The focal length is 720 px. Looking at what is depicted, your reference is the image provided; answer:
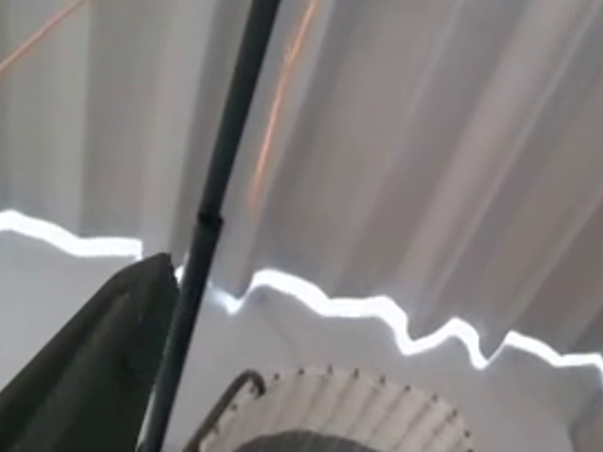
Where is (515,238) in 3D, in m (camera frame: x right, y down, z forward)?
(0.463, 0.025, 1.510)

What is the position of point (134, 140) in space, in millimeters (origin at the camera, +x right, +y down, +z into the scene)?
(-314, -160, 1439)

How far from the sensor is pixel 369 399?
99.3 cm

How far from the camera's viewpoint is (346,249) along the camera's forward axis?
1.57 metres

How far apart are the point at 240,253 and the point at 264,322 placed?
16.4 cm

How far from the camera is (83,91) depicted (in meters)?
1.36

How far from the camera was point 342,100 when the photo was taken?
131.4 centimetres

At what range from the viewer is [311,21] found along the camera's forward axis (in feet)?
4.04

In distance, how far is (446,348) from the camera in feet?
5.41

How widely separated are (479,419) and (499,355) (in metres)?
0.21

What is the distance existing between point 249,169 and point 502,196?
1.672 ft

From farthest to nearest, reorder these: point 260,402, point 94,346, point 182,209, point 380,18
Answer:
1. point 182,209
2. point 380,18
3. point 260,402
4. point 94,346

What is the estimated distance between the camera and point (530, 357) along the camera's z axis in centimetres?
170.1

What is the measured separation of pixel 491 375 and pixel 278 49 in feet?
2.91

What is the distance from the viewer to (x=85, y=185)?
4.940 feet

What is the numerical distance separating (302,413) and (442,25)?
684 millimetres

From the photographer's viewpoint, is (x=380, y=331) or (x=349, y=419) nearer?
(x=349, y=419)

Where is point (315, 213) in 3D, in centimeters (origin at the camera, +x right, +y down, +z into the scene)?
(3.4, -2.4, 150.8)

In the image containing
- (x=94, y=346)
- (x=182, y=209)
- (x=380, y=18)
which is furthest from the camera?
(x=182, y=209)

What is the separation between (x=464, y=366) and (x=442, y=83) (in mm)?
685

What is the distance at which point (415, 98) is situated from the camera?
131.2cm

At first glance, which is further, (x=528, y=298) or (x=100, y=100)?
(x=528, y=298)

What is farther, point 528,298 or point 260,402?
point 528,298
